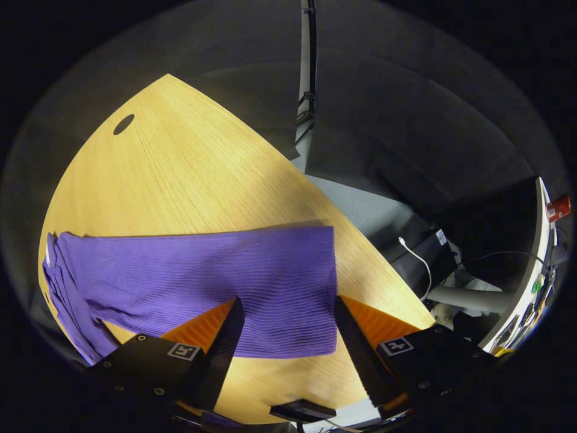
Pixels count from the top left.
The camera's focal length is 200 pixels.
Q: Please report the distance between the lens and the point at (x=310, y=170). I need it in cm.
A: The scene depth at the point at (x=310, y=170) is 108.3 cm.
Q: Depth of the point at (x=324, y=163) from the viewer in cm?
A: From the lens, the point at (x=324, y=163) is about 93.9 cm away.
Q: What's the camera's distance to the point at (x=149, y=146) in cm?
A: The picture puts the point at (x=149, y=146) at a depth of 19.2 cm.
